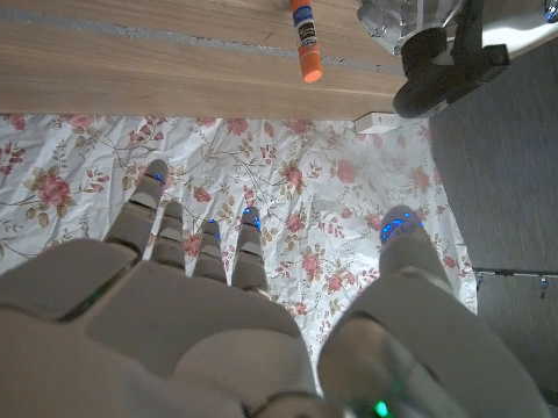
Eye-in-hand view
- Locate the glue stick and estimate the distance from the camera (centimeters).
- (303, 33), 36.5 cm
